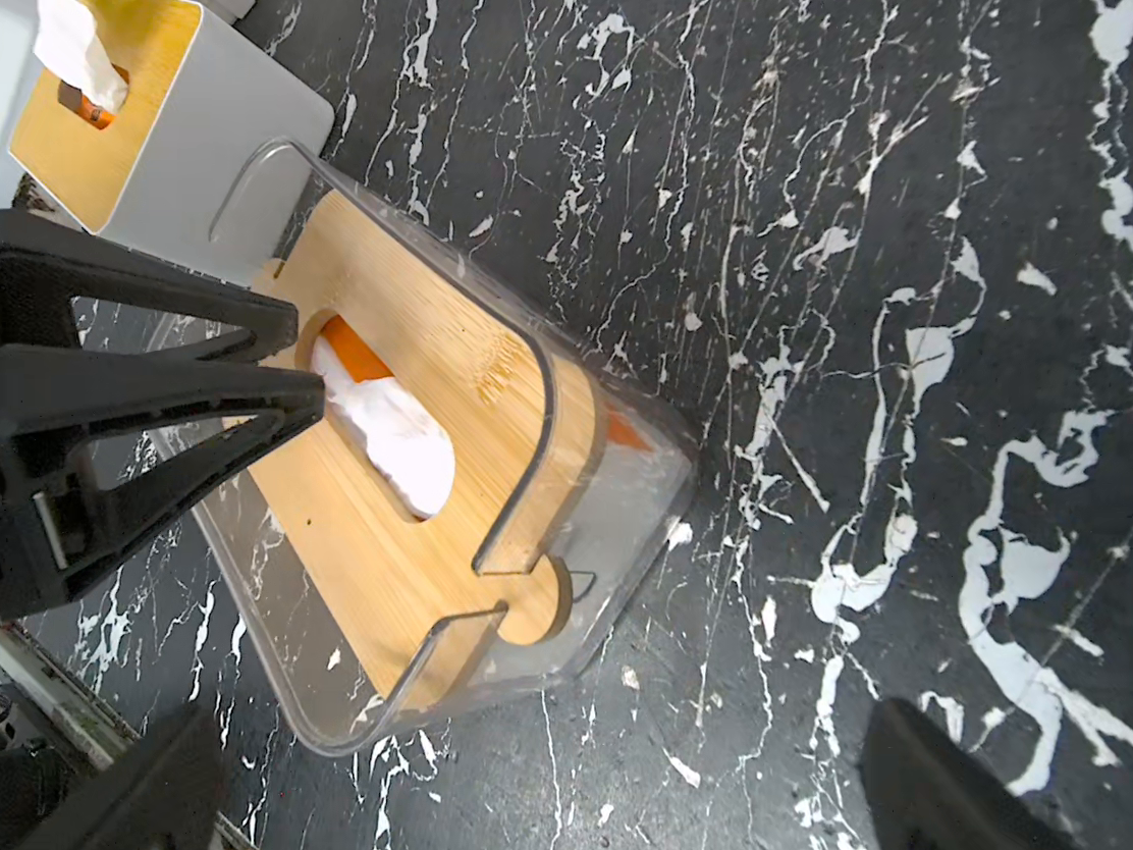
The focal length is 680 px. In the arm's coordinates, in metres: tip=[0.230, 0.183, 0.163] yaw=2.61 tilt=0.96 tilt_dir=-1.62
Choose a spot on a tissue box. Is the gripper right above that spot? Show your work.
Tissue box: pixel (376, 561)
Going straight down, the gripper lands at: (816, 669)
Error right in the image: about -0.115 m
Error up in the image: about 0.028 m
Image right, in the arm's axes = (cos(yaw), sin(yaw)) = (cos(2.61), sin(2.61)) = (-0.862, 0.507)
Image up, in the arm's axes = (-sin(yaw), cos(yaw)) = (-0.507, -0.862)
Move = error right * image right + error up * image up = -0.115 * (-0.862, 0.507) + 0.028 * (-0.507, -0.862) = (0.085, -0.082) m
New position = tip + move = (0.230, 0.183) + (0.085, -0.082) = (0.315, 0.101) m
Length of the move = sqrt(0.085^2 + (-0.082)^2) = 0.118 m
Lined up (within 0.02 m)? 0.118 >= 0.02, so no
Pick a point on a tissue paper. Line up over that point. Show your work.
Tissue paper: pixel (401, 443)
Going straight down, the gripper lands at: (816, 669)
Error right in the image: about -0.104 m
Error up in the image: about 0.063 m
Image right, in the arm's axes = (cos(yaw), sin(yaw)) = (cos(2.61), sin(2.61)) = (-0.862, 0.507)
Image up, in the arm's axes = (-sin(yaw), cos(yaw)) = (-0.507, -0.862)
Move = error right * image right + error up * image up = -0.104 * (-0.862, 0.507) + 0.063 * (-0.507, -0.862) = (0.058, -0.107) m
New position = tip + move = (0.230, 0.183) + (0.058, -0.107) = (0.288, 0.076) m
Length of the move = sqrt(0.058^2 + (-0.107)^2) = 0.122 m
Lined up before moving (within 0.02 m)? 0.122 >= 0.02, so no
